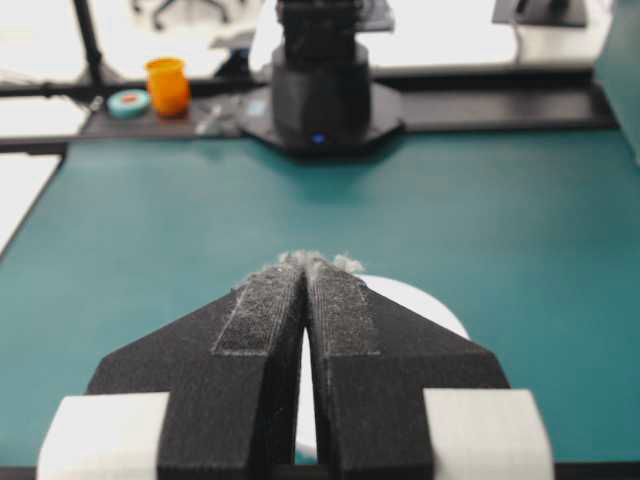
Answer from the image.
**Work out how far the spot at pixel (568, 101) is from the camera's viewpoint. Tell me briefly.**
90.4cm or so.

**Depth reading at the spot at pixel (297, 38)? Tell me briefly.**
Approximately 75.5cm.

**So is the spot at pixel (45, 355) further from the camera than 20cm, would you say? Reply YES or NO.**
YES

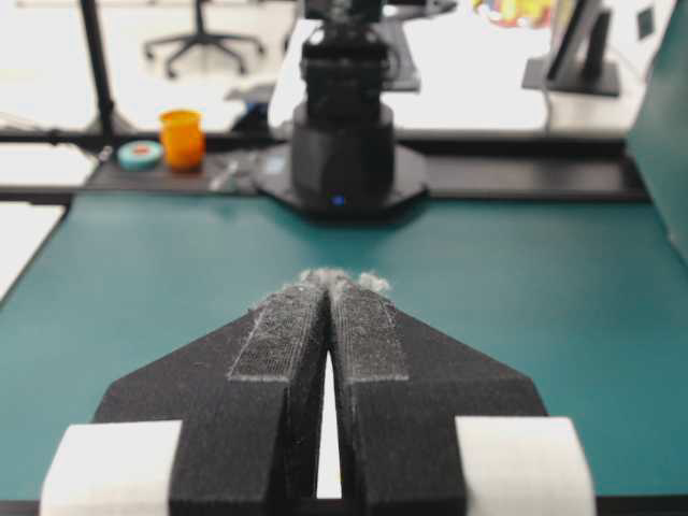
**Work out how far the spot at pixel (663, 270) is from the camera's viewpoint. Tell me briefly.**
72.5cm or so.

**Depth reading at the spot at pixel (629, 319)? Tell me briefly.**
Approximately 64.8cm.

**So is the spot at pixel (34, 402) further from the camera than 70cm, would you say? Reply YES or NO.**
NO

